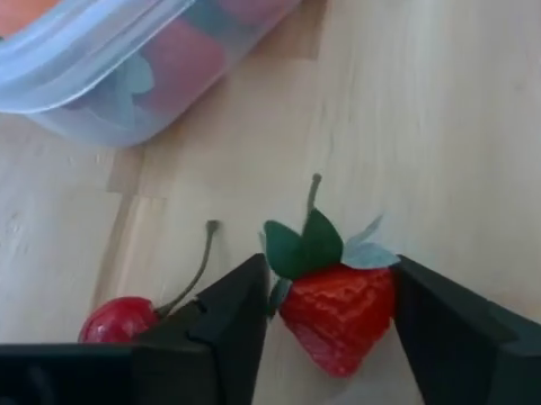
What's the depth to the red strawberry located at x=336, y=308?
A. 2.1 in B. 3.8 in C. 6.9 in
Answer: B
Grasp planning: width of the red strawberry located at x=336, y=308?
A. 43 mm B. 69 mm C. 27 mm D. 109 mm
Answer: C
